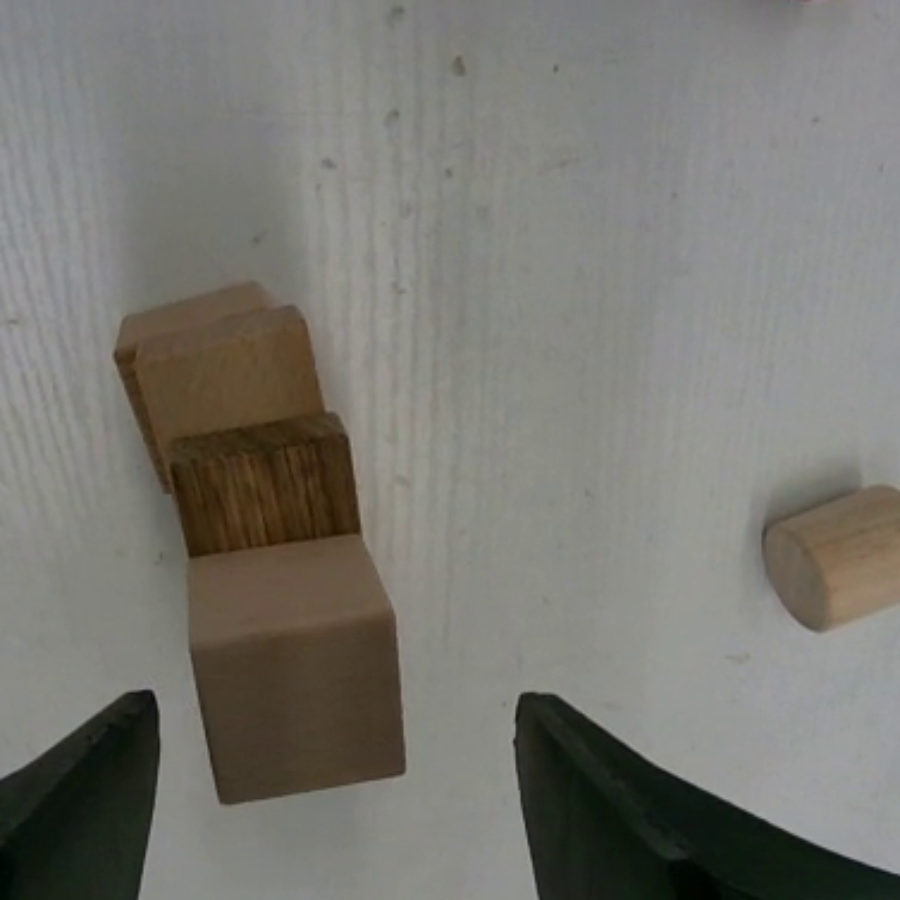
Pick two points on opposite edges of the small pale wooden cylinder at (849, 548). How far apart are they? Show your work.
Actual span ≈ 2.9 cm
Opposite edges: (832, 500), (873, 612)
Apparent span = √((873 - 832)² + (612 - 500)²) = 119 px
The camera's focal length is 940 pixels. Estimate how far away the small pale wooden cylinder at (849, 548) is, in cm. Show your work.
Depth = focal length · actual span / apparent span = 940 · 2.9 / 119 = 22.9 cm
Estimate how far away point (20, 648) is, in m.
0.22
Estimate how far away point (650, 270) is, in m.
0.21
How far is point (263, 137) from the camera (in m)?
0.18
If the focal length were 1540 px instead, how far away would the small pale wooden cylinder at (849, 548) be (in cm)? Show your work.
Depth = focal length · actual span / apparent span = 1540 · 2.9 / 119 = 37.5 cm
